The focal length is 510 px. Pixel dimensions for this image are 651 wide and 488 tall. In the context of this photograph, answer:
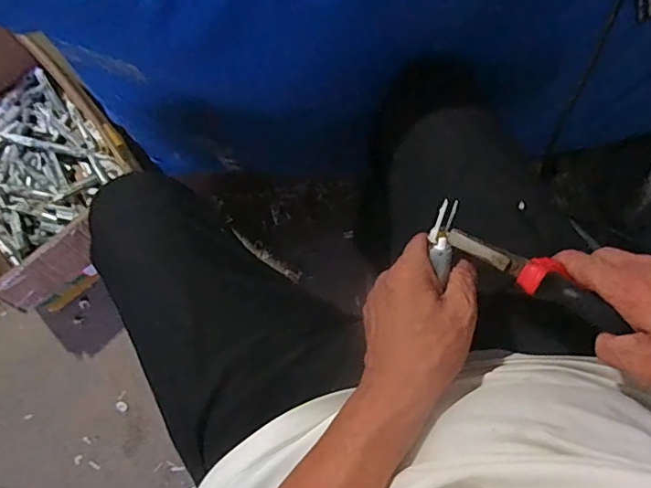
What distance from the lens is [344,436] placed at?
294mm

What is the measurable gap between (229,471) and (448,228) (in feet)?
0.80

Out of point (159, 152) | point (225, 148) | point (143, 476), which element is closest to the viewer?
point (225, 148)

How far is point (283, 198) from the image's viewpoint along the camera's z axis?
1.02 meters

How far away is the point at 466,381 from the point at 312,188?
0.71 meters

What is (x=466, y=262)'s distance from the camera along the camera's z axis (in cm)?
34.9

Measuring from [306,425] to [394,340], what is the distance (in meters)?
0.10

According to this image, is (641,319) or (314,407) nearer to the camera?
(641,319)

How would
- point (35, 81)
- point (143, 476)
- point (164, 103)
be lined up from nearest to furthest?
1. point (164, 103)
2. point (143, 476)
3. point (35, 81)

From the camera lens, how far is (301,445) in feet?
1.20

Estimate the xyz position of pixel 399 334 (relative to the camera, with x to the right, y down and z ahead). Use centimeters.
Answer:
(4.8, 5.9, 32.3)

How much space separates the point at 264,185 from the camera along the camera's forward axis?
1036 mm

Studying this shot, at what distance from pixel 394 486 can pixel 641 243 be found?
2.698 ft

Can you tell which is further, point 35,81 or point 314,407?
point 35,81

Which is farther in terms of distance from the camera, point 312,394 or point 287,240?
point 287,240

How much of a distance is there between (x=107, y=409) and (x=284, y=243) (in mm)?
450

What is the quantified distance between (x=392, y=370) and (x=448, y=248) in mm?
91

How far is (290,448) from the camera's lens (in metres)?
0.37

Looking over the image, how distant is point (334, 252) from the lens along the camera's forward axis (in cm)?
98.0

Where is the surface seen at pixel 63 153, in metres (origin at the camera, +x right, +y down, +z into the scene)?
(-0.501, -0.169, 1.021)

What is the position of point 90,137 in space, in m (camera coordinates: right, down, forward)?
(-0.454, -0.201, 1.033)

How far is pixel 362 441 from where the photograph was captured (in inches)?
11.30

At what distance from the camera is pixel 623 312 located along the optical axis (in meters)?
0.29
